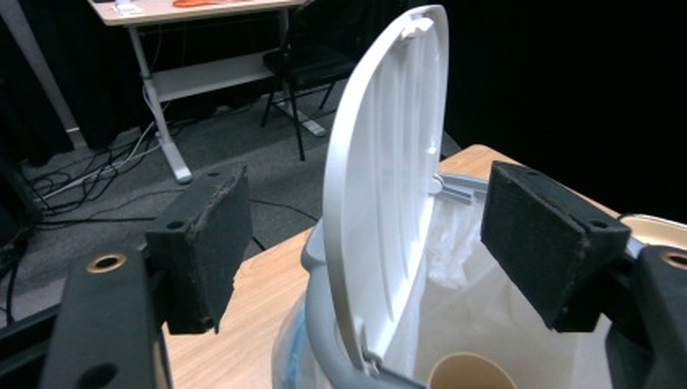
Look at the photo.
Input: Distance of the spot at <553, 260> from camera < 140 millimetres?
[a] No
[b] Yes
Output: [b]
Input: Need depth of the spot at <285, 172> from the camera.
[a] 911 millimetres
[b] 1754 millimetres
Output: [b]
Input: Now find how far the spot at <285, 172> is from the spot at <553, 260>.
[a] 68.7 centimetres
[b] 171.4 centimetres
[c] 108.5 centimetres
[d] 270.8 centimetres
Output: [b]
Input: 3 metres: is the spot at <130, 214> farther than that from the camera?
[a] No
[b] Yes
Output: [a]
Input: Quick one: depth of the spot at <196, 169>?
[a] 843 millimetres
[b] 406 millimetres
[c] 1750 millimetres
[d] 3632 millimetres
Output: [c]
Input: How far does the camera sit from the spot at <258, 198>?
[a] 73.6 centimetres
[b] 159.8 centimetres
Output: [b]
